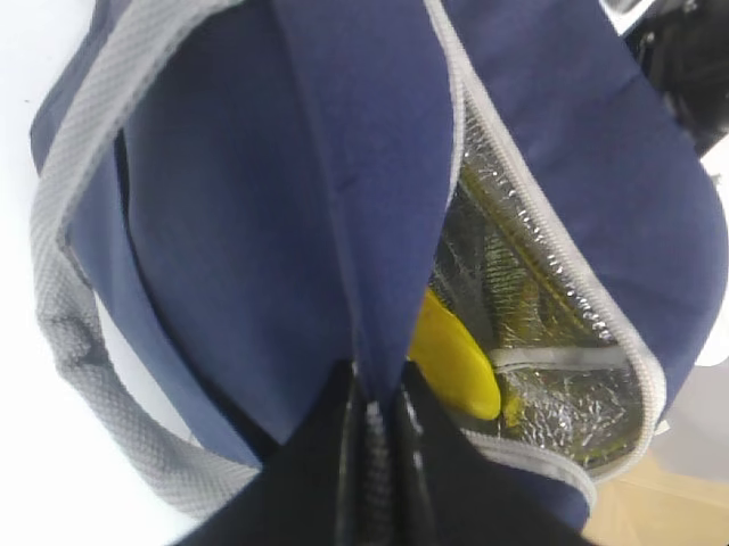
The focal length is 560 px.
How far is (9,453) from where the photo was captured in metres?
0.254

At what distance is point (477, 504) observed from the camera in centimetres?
6.9

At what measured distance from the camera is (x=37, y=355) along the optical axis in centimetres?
26.5

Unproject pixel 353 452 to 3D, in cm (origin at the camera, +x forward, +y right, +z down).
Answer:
(8.8, -0.2, 3.1)

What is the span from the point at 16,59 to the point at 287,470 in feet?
0.944

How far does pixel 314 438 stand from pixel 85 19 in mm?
295

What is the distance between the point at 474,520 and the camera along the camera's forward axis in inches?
2.56

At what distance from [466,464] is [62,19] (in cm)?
31.1

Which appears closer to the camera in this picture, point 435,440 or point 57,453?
point 435,440

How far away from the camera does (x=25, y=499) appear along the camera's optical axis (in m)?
0.254

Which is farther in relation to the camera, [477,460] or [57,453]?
[57,453]

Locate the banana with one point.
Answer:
(453, 361)

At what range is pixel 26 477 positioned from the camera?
0.256 m

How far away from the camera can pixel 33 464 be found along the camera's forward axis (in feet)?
0.845

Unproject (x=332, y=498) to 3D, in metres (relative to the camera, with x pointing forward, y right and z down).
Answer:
(0.070, -0.004, 0.030)

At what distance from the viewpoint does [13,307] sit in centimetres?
26.3

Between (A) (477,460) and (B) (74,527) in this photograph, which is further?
(B) (74,527)

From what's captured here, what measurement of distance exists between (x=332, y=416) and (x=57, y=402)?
0.227 meters
